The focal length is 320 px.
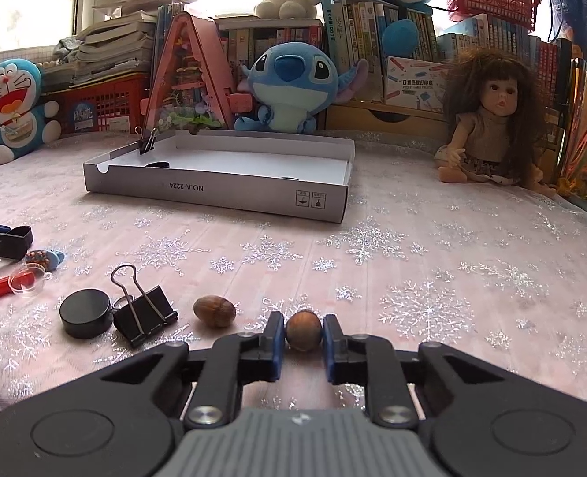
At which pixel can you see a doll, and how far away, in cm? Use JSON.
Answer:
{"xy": [489, 124], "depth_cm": 43.6}

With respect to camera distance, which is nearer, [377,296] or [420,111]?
[377,296]

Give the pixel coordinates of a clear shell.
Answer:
(20,281)

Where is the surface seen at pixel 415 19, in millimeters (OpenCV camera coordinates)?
(238, -435, 513)

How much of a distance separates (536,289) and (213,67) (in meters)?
0.546

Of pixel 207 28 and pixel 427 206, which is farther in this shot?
pixel 207 28

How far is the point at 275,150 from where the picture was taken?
49.7 cm

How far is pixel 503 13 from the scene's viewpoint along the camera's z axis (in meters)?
0.448

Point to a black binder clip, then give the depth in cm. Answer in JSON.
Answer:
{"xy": [143, 311], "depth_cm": 16.4}

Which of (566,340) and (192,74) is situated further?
(192,74)

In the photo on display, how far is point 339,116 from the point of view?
0.576 m

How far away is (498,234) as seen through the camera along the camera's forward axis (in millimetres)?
289

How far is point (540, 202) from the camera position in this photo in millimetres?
382

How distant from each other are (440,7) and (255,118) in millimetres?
514

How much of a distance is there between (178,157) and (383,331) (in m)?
0.412

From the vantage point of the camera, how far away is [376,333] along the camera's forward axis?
17.4 centimetres

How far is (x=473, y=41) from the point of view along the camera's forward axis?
1.554 ft

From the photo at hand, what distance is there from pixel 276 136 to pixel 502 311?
0.406 meters

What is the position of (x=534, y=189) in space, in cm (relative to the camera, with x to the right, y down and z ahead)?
(38.9, -8.0, 42.4)

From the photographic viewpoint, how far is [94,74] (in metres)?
0.566

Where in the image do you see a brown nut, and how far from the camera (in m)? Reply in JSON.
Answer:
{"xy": [303, 330], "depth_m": 0.137}
